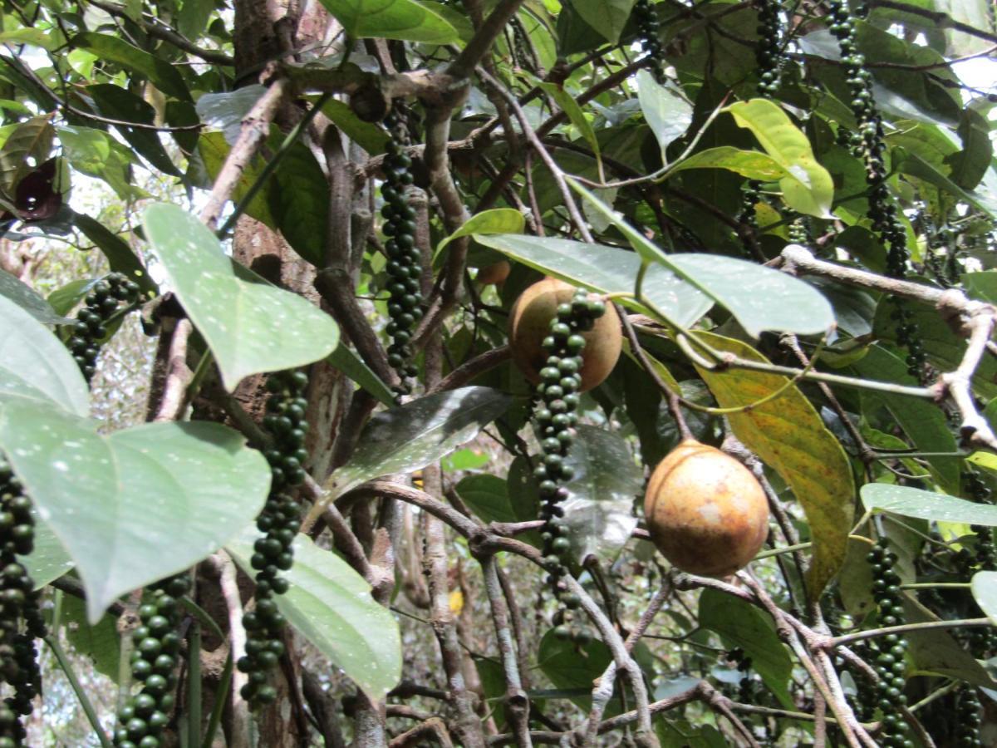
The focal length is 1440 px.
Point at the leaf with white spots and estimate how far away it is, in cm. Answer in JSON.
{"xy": [236, 302], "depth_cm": 47.2}
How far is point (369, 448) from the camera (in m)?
0.68
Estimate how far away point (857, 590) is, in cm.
80.0
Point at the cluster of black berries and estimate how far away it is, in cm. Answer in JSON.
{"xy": [560, 445], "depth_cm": 54.4}
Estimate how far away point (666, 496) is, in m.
0.61
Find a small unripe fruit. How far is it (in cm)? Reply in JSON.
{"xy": [704, 510], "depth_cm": 59.9}
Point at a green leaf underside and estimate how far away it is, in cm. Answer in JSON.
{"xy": [733, 281], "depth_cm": 50.1}
